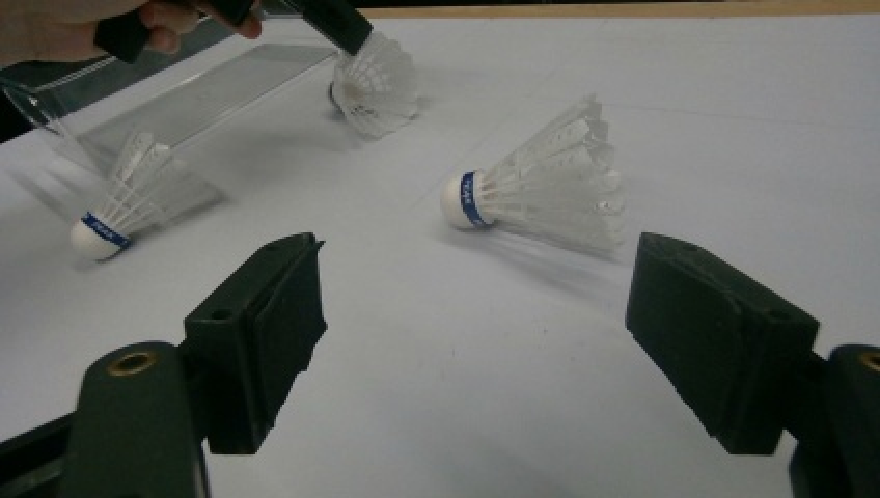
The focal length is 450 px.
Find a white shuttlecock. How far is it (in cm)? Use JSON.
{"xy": [548, 191], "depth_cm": 17.2}
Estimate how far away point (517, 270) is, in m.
0.19
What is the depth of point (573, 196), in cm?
16.5
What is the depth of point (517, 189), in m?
0.18
